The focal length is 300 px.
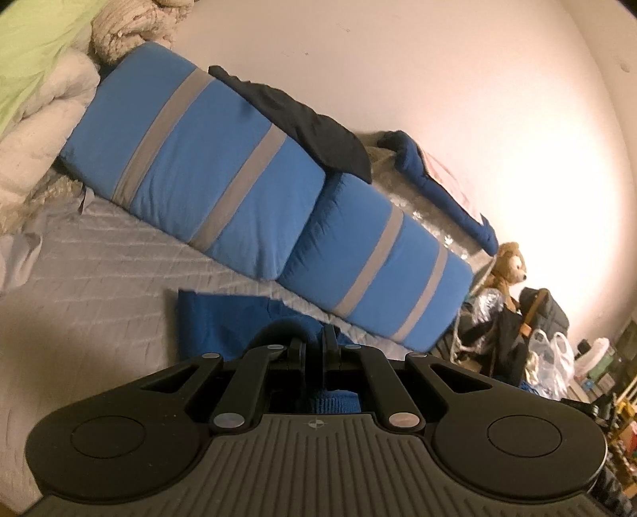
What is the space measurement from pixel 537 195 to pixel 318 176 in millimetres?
1142

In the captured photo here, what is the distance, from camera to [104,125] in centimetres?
38.2

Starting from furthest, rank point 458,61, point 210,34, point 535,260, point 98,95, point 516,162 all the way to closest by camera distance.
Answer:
point 535,260, point 516,162, point 458,61, point 210,34, point 98,95

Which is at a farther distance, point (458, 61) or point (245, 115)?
point (458, 61)

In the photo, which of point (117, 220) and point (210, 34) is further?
point (210, 34)

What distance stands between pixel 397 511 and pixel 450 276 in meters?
0.885

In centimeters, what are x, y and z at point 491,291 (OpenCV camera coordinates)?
(64.0, 9.8, 93.6)

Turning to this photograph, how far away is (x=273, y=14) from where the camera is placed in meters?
0.637

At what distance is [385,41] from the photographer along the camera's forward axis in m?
0.719

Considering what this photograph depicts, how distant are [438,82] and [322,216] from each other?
67.6cm

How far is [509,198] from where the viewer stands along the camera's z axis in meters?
1.068

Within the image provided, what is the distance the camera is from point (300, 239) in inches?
26.45

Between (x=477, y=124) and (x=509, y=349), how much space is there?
2.739ft

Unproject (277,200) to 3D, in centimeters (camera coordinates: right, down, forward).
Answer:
(-8.1, -13.4, 59.8)

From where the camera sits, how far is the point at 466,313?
893 mm

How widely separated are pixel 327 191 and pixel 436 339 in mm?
599

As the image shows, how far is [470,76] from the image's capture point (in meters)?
0.797

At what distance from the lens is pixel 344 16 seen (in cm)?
66.6

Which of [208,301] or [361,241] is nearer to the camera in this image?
[208,301]

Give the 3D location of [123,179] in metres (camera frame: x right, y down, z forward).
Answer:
(-0.360, -0.159, 0.445)

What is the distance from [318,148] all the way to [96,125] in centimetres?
48.0

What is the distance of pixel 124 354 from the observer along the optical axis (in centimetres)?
30.1

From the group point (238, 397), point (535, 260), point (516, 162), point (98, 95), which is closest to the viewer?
point (238, 397)
